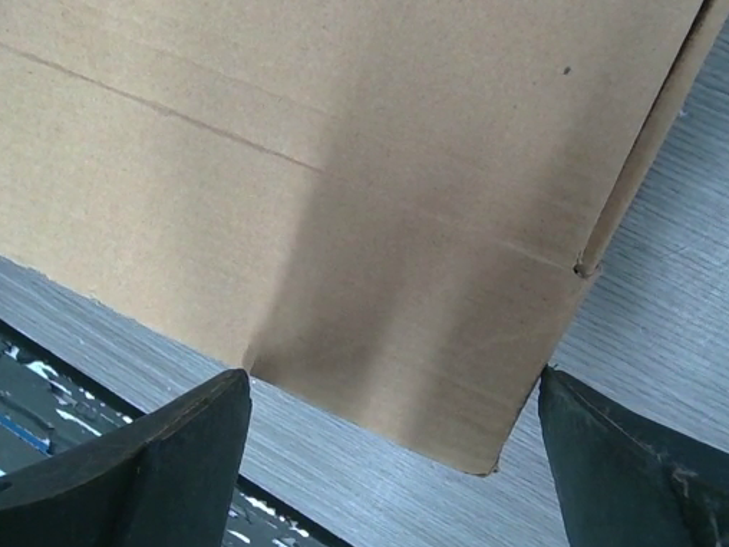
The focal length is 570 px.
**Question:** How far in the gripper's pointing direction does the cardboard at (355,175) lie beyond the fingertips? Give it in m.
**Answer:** Roughly 0.026 m

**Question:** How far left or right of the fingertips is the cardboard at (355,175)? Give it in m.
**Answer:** Left 0.008 m

